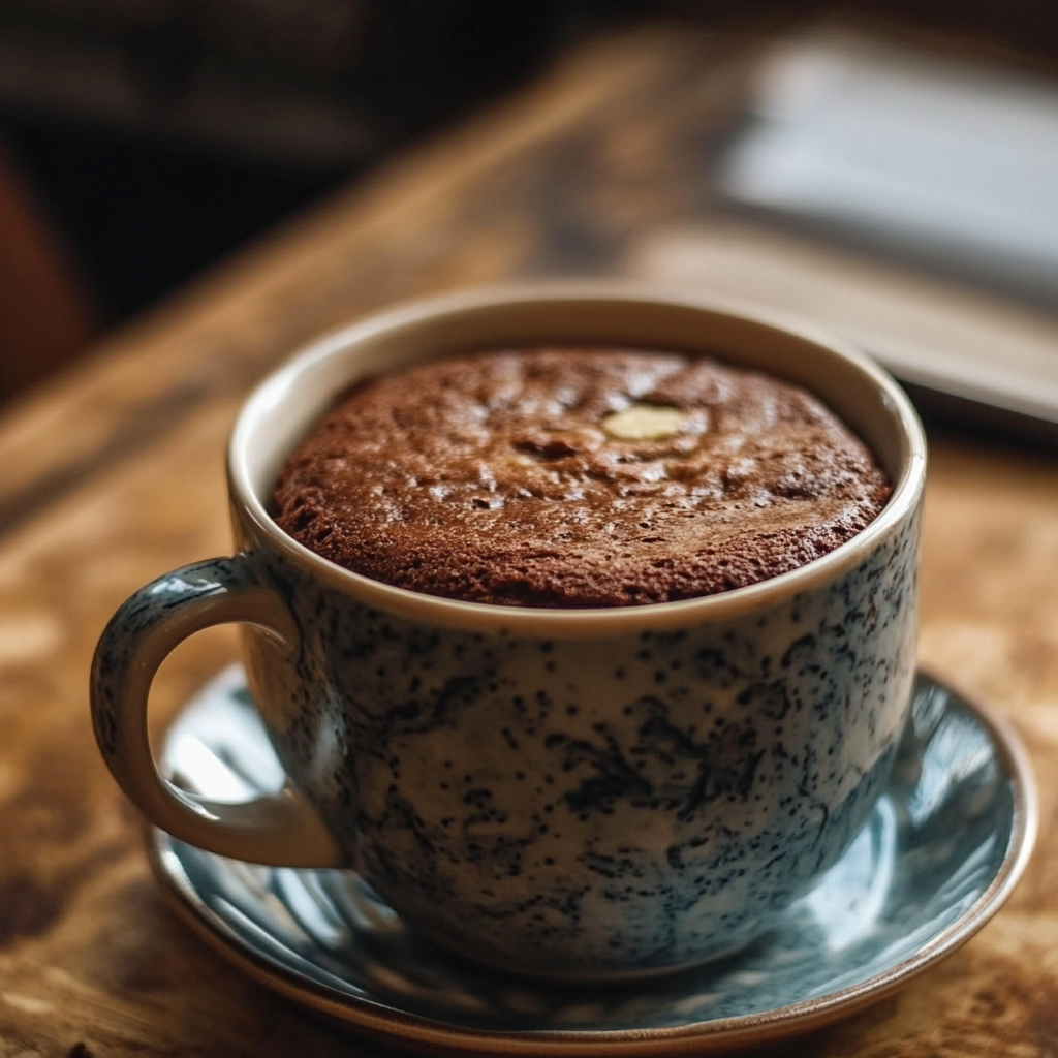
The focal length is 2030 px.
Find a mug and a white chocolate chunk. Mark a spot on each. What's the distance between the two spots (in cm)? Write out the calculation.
Mug: at (549, 707), depth ≈ 25.3 cm
White chocolate chunk: at (645, 423), depth ≈ 30.6 cm
Difference in the image plane ≈ 4.1 cm
Depth difference = 30.6 − 25.3 = 5.3 cm
Distance = √(difference in the image plane² + depth difference²) = √(4.1² + 5.3²) = 6.7 cm
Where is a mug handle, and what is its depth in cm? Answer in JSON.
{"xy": [127, 716], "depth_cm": 27.2}
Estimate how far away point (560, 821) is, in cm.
26.0
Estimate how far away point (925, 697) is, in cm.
33.0
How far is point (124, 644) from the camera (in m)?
0.271
